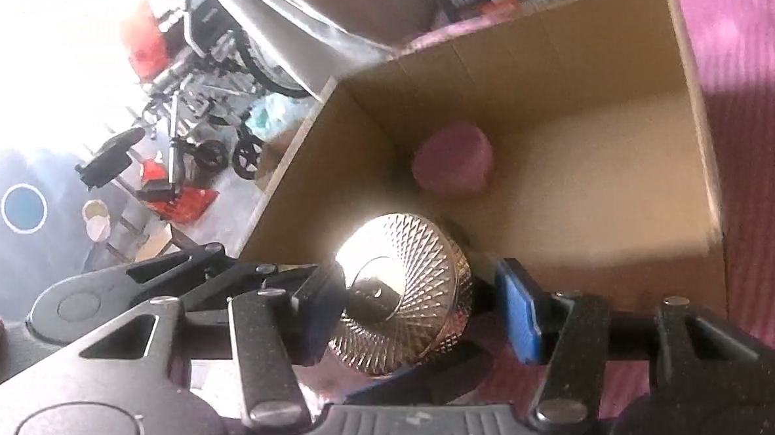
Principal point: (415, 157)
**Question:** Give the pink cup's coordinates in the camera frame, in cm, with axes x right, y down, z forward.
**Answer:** (2.8, 0.5, 41.3)

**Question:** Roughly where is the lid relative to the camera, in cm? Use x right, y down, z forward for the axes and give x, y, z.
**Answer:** (-0.5, 3.6, 12.6)

